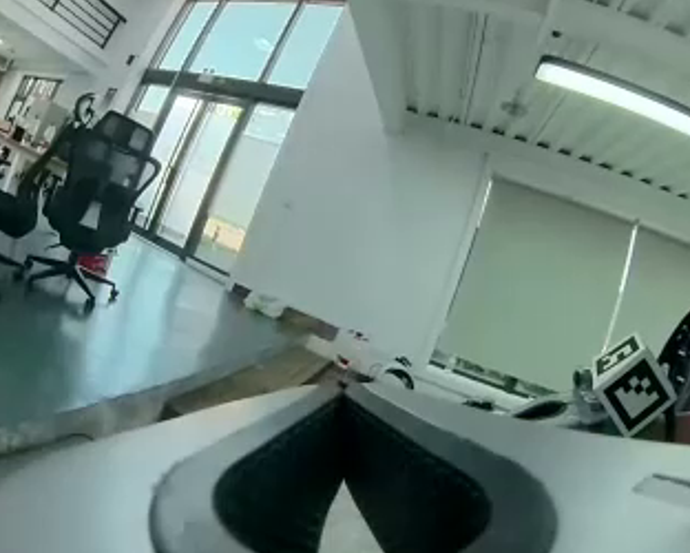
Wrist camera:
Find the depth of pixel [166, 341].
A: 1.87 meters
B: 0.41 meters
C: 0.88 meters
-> A: 1.87 meters
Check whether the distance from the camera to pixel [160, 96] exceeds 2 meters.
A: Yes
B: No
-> A: Yes
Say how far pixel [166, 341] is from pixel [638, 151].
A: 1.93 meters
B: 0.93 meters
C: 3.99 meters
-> C: 3.99 meters
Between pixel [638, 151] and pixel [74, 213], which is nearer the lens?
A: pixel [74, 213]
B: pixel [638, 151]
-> A: pixel [74, 213]
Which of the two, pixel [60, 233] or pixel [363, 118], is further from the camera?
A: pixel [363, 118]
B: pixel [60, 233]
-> A: pixel [363, 118]
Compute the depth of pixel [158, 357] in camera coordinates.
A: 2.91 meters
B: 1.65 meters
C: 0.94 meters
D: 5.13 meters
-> B: 1.65 meters
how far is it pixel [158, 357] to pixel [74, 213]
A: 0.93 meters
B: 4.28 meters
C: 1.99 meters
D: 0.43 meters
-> A: 0.93 meters
